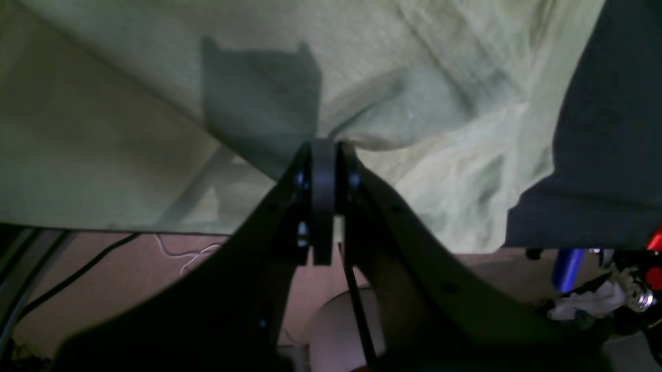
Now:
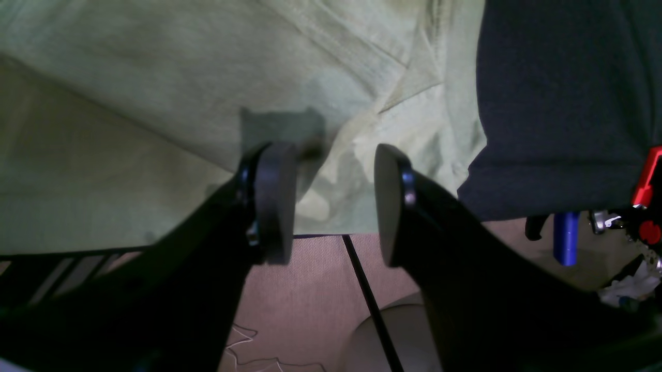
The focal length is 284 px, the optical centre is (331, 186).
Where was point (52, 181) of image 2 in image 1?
[39, 146]
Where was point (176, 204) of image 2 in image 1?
[192, 193]
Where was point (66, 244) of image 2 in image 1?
[51, 223]
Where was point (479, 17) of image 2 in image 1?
[588, 31]
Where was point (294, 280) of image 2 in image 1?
hidden
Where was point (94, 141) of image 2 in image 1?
[100, 105]
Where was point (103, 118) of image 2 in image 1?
[116, 78]
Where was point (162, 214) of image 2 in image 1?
[173, 202]
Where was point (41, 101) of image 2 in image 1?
[32, 41]
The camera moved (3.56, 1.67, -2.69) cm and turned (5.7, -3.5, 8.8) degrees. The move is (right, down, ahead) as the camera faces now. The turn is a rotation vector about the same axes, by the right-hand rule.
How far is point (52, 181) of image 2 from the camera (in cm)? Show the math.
Match in image 1: (39, 146)
Lens distortion: small
With the camera's turn undone = (39, 146) rotated by (-5.7, 3.5, -8.8) degrees = (73, 217)
Shift in y = 217 - 181 = 36 px
Pixels from centre = 217 - 186 = 31 px
Depth = (focal length * move down - pixels from centre * move ahead) / shift = (284 * 1.67 - 31 * (-2.69)) / 36 = (474.28 - (-83.39)) / 36 = 557.67 / 36 = 15.5 cm
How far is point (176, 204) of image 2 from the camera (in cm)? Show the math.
Match in image 1: (192, 193)
Lens distortion: small
With the camera's turn undone = (192, 193) rotated by (-5.7, 3.5, -8.8) degrees = (216, 240)
Shift in x = 216 - 176 = 40 px
Pixels from centre = 216 - 331 = -115 px
Depth = (focal length * move right - pixels from centre * move ahead) / shift = (284 * 3.56 - (-115) * (-2.69)) / 40 = (1011.04 - 309.35) / 40 = 701.69 / 40 = 17.5 cm
